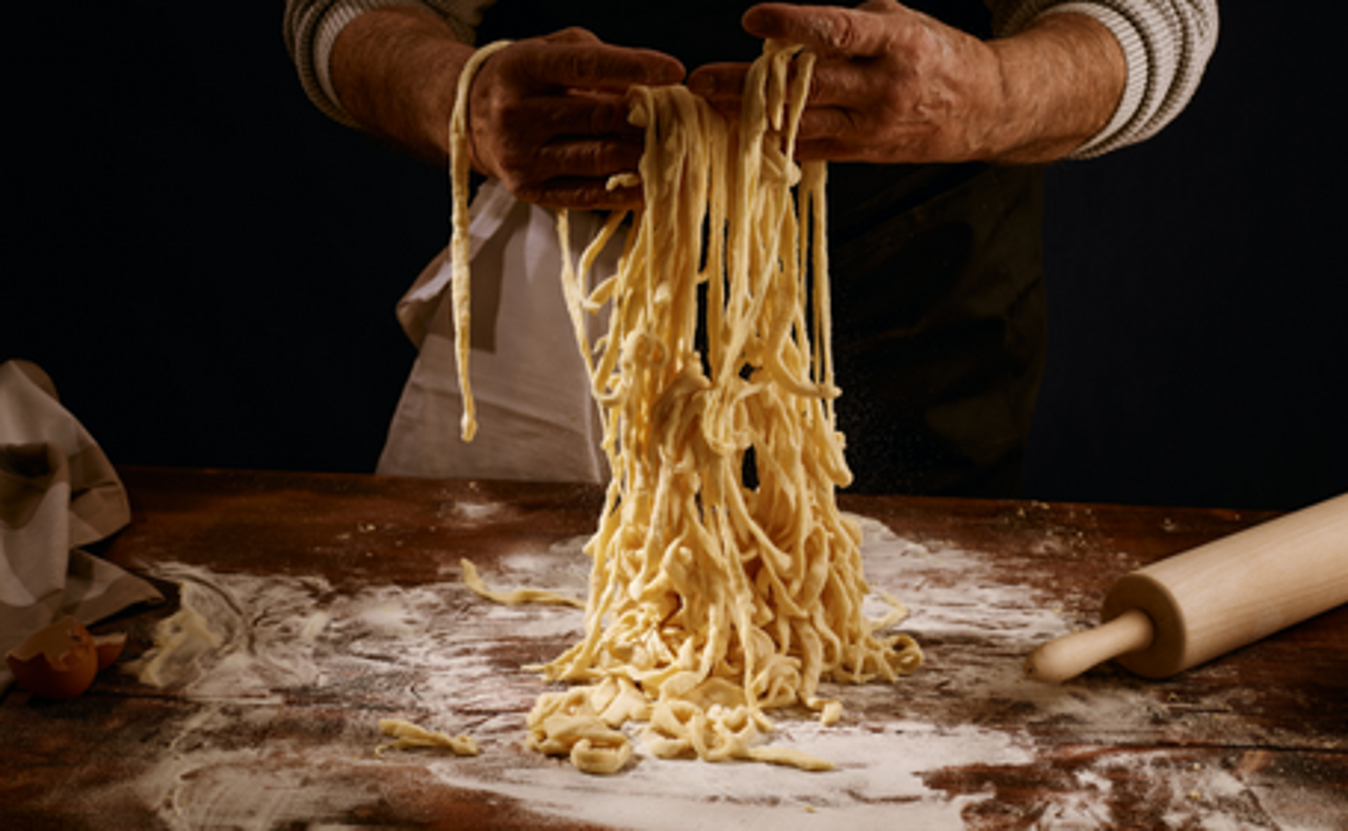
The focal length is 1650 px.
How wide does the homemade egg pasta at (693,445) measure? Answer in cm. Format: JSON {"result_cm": 17.7}
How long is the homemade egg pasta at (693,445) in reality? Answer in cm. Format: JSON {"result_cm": 34.0}
